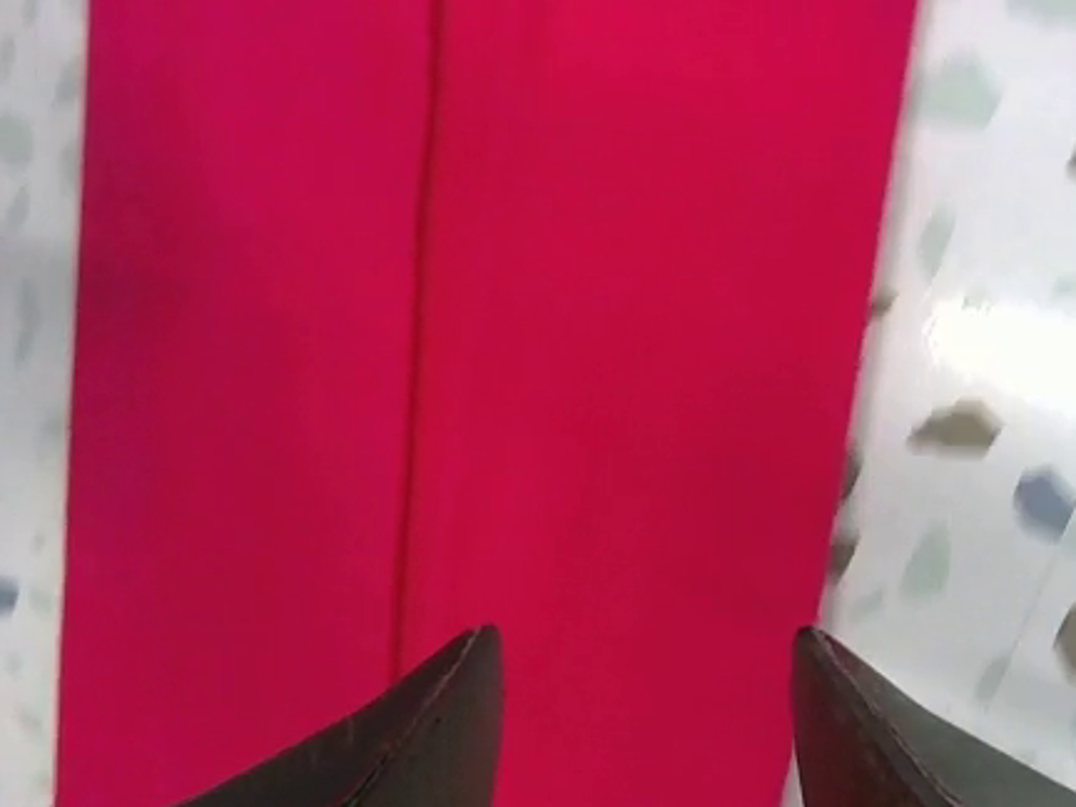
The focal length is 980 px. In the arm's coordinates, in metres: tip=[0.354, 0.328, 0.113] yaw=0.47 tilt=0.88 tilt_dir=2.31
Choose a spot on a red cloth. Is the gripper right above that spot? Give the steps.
Red cloth: pixel (668, 103)
Going straight down, the gripper lands at: (764, 591)
Error right in the picture ~ -0.023 m
Error up in the picture ~ 0.117 m
Picture right, in the arm's axes = (cos(yaw), sin(yaw)) = (cos(0.47), sin(0.47)) = (0.892, 0.453)
Picture up, in the arm's axes = (-sin(yaw), cos(yaw)) = (-0.453, 0.892)
Move = error right * picture right + error up * picture up = -0.023 * (0.892, 0.453) + 0.117 * (-0.453, 0.892) = (-0.074, 0.094) m
New position = tip + move = (0.354, 0.328) + (-0.074, 0.094) = (0.280, 0.422) m
Length of the move = sqrt((-0.074)**2 + 0.094**2) = 0.120 m
Lined up (within 0.02 m)? 0.120 >= 0.02, so no
